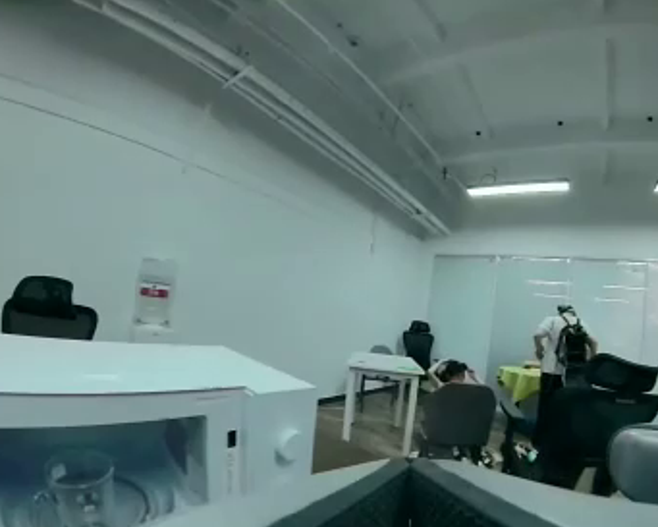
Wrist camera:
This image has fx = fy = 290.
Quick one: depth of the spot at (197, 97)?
2397 millimetres, roughly.
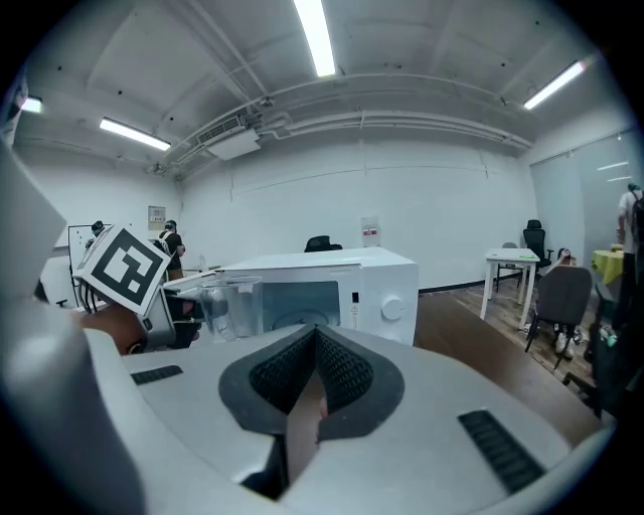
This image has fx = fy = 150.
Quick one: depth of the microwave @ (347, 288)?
287 millimetres, roughly.
